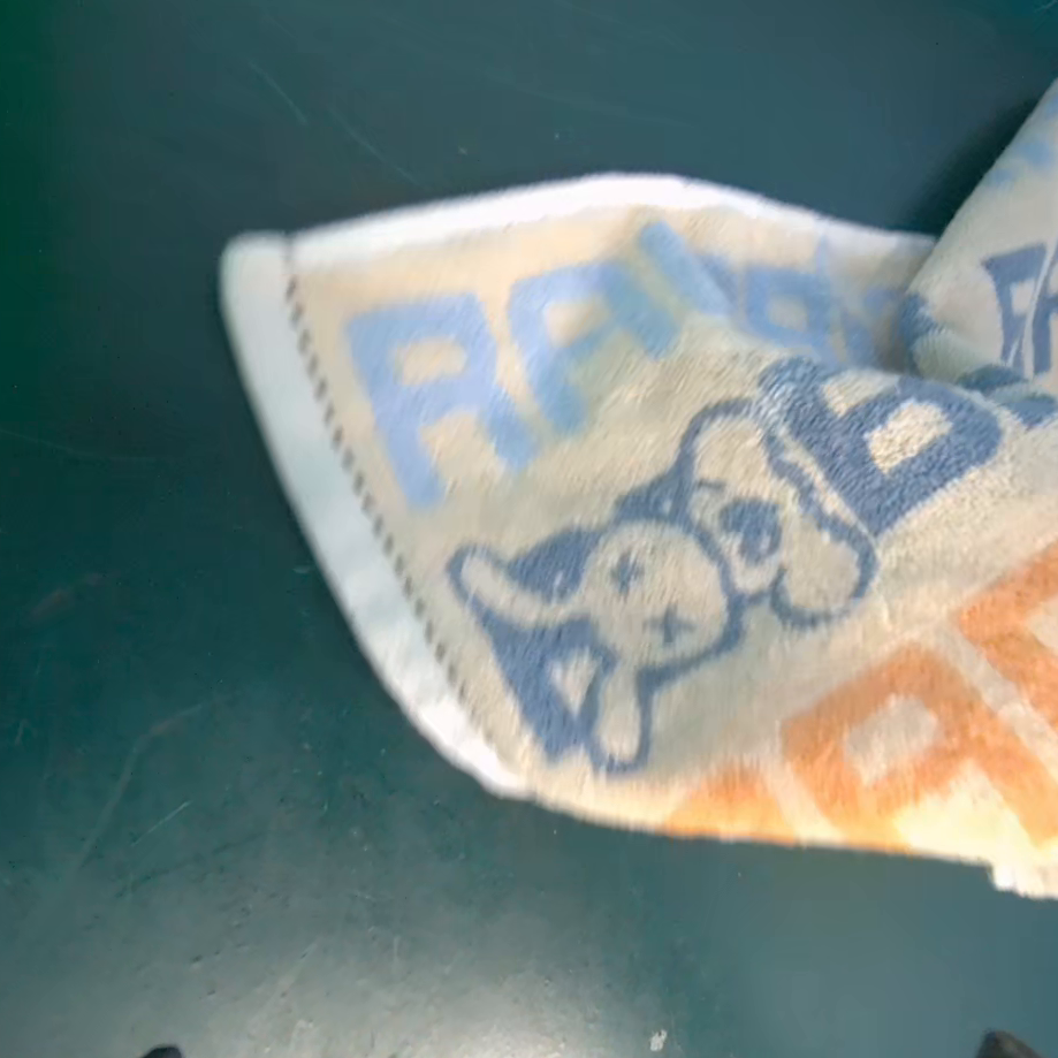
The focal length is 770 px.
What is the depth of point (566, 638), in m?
0.177
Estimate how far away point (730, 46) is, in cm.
21.7
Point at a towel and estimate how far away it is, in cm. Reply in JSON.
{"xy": [717, 465], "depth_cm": 17.4}
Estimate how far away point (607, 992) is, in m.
0.201
